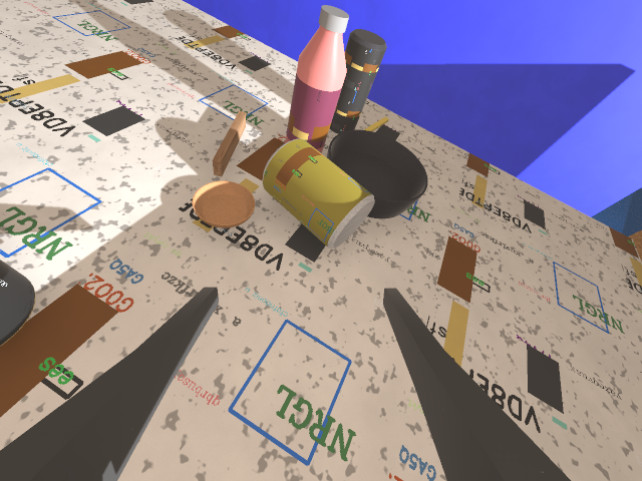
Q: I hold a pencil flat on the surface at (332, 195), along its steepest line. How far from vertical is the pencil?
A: Approximately 60°
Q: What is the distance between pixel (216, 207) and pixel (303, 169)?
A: Approximately 10.8 centimetres
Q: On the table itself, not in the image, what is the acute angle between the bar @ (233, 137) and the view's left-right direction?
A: Approximately 85°
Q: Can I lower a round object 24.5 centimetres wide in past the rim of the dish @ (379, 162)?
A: No
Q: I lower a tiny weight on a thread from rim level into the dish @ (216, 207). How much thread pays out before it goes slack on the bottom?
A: Approximately 1.3 centimetres
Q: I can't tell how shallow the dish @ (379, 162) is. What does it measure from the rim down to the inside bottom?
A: Approximately 3.4 centimetres
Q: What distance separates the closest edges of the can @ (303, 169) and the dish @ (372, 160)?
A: Approximately 0.7 centimetres
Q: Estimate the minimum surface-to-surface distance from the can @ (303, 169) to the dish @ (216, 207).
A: Approximately 1.5 centimetres
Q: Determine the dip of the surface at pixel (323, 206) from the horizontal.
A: Approximately 52°
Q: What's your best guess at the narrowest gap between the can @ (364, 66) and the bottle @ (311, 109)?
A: Approximately 3.8 centimetres
